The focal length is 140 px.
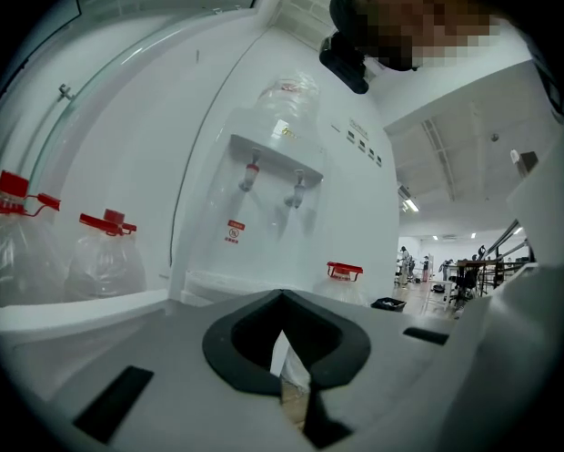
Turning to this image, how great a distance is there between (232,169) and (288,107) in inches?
11.66

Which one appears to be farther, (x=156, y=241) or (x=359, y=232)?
(x=359, y=232)

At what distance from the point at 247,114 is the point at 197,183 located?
19.9 centimetres

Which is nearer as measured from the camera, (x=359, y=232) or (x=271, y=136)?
(x=271, y=136)

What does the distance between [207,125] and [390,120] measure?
75.47 inches

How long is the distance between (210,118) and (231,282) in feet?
2.103

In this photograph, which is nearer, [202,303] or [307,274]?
[202,303]

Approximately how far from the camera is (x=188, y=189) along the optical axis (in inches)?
16.43

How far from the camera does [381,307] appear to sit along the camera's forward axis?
69.4cm

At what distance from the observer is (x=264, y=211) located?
0.299 m

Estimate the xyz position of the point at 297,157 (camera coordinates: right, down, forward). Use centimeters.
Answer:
(3.5, -16.2, 30.1)

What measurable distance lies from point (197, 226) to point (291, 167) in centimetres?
24.4

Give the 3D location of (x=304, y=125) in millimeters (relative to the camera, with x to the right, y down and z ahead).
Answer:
(72, -323, 378)

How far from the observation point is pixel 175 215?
1.297ft

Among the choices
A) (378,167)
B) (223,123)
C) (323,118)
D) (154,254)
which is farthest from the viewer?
(378,167)

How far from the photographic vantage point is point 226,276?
0.837ft

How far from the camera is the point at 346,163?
794 millimetres

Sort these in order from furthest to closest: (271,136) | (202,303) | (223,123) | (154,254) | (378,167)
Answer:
(378,167) > (223,123) > (154,254) > (271,136) > (202,303)

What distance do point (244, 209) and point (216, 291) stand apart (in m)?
0.166

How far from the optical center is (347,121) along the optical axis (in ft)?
2.883

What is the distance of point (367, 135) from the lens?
0.981 meters

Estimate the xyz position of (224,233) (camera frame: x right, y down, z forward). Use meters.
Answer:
(-0.115, 0.016, 0.261)

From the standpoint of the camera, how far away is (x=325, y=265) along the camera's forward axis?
0.642 m
